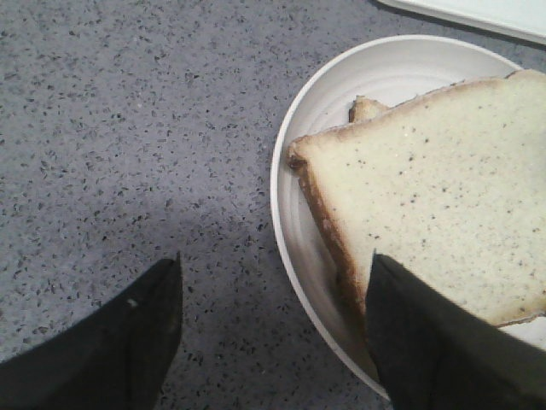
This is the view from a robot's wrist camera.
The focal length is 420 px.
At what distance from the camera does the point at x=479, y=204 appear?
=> about 18.2 cm
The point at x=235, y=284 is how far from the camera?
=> about 19.6 cm
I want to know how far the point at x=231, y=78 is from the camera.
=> about 23.2 cm
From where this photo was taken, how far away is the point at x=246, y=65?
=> about 23.7 cm
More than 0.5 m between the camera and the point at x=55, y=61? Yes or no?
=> no
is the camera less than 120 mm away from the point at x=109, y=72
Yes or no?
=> no
